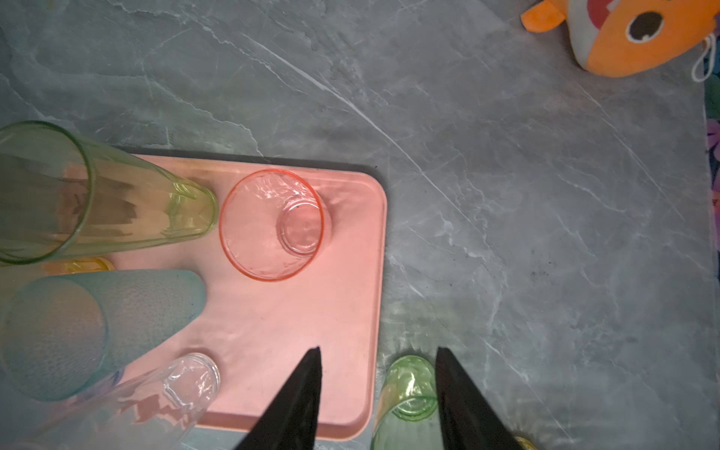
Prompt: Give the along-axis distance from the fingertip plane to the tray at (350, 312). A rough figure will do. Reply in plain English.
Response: Looking down the gripper's axis, the fingertips are behind the tray at (350, 312) by 15 cm.

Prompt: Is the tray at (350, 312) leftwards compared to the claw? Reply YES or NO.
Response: YES

